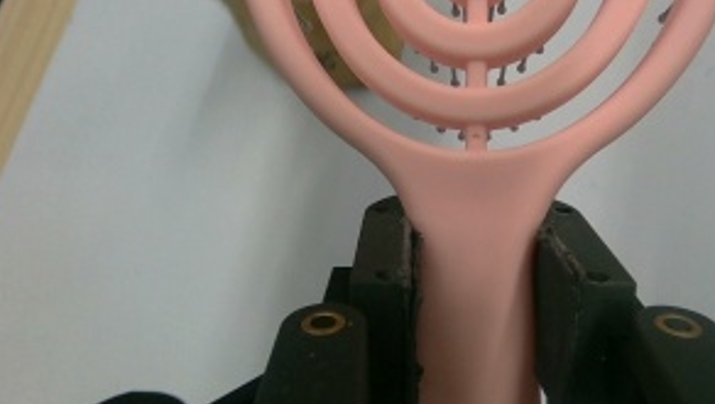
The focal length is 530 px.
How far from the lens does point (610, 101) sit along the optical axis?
0.09m

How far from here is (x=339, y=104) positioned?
0.09m

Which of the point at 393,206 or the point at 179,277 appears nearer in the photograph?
the point at 393,206

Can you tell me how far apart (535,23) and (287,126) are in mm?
208

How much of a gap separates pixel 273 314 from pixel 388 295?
0.616 feet

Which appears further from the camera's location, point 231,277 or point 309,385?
point 231,277

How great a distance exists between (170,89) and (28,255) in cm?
12.2

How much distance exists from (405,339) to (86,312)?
262mm

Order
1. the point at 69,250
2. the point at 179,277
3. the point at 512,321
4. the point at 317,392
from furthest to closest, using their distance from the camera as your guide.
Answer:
the point at 69,250
the point at 179,277
the point at 512,321
the point at 317,392

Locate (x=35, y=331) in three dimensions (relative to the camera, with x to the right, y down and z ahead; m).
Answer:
(-0.169, 0.069, 0.300)

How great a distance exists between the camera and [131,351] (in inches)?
10.86

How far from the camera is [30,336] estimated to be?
11.81 inches

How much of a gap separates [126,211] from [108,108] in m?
0.07

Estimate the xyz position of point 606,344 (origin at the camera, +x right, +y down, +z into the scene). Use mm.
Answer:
(35, 20, 72)

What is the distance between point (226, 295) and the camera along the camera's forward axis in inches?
10.48

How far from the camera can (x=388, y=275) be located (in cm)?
7.9

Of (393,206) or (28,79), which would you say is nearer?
(393,206)

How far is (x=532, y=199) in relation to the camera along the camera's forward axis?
0.09 meters

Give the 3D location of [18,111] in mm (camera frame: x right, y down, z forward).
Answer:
(-221, -60, 375)

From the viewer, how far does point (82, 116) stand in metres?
0.33

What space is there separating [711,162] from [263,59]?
0.23 m

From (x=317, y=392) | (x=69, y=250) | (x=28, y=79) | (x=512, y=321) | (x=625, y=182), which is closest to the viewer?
(x=317, y=392)

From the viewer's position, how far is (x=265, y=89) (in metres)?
0.29
